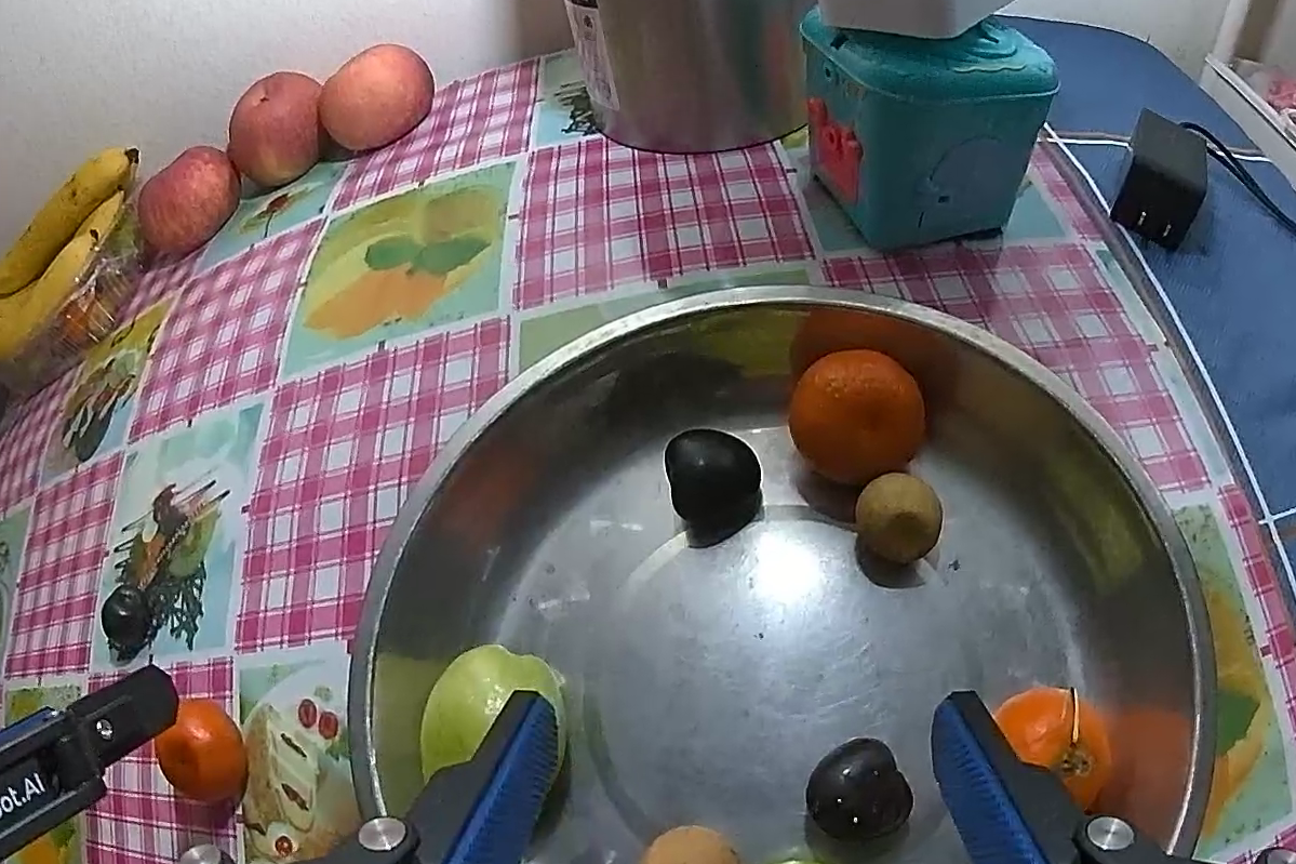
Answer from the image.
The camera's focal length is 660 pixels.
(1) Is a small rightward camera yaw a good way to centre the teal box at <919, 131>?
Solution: yes
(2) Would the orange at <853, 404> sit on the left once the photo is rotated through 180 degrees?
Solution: yes
